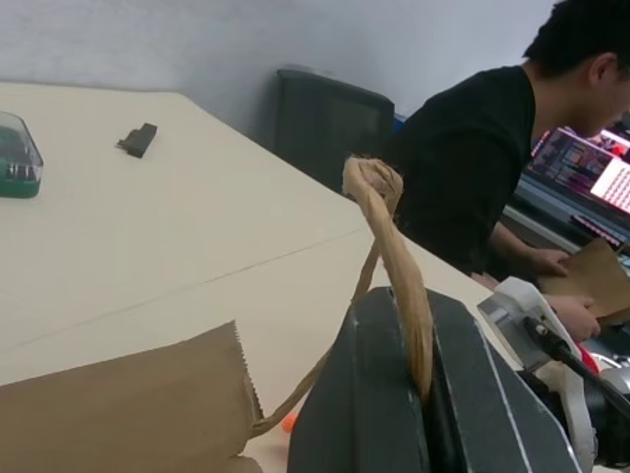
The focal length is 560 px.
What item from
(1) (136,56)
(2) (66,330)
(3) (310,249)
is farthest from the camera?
(1) (136,56)

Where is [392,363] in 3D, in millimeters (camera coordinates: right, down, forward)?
(9, 15, 66)

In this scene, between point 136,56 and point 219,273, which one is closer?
point 219,273

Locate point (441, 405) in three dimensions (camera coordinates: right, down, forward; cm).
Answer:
(1.4, 1.9, 6.1)

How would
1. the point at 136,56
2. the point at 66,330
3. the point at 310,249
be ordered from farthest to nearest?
the point at 136,56, the point at 310,249, the point at 66,330

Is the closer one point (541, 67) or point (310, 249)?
point (310, 249)

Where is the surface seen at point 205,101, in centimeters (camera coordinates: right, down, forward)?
(-18.7, -22.9, 95.7)

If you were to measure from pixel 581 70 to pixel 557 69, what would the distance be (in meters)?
0.037

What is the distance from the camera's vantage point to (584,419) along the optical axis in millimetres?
276

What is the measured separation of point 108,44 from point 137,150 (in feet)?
0.910

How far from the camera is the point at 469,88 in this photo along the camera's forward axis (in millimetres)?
896

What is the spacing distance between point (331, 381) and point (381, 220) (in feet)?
0.083

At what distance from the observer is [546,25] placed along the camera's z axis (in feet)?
3.000

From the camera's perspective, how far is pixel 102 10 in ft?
2.439

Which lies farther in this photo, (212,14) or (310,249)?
(212,14)

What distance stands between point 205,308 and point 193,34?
596 mm

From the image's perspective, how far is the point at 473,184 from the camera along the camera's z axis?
860 mm

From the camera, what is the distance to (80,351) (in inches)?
12.86

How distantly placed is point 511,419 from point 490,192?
85.1 cm

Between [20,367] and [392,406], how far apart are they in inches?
11.69

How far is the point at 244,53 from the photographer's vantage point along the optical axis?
0.961m

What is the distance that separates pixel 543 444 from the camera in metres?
0.058

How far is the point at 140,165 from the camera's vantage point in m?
0.576
